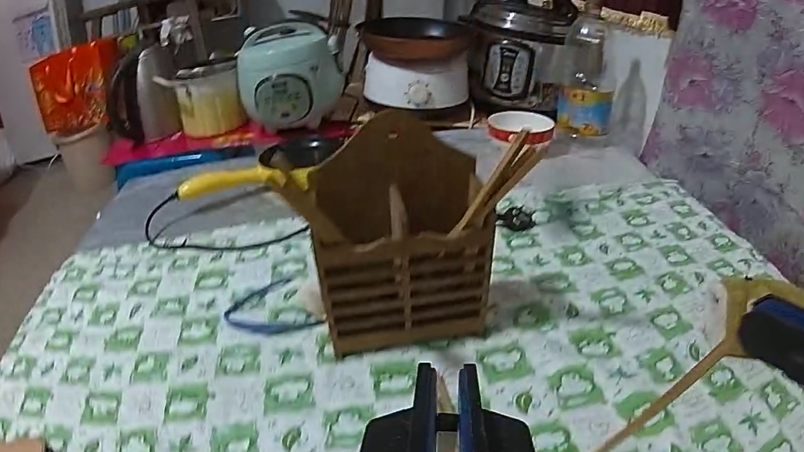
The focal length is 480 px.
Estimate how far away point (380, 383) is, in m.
0.387
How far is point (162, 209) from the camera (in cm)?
64.0
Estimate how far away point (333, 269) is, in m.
0.360
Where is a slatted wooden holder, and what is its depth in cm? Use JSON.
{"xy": [396, 189], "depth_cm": 39.1}
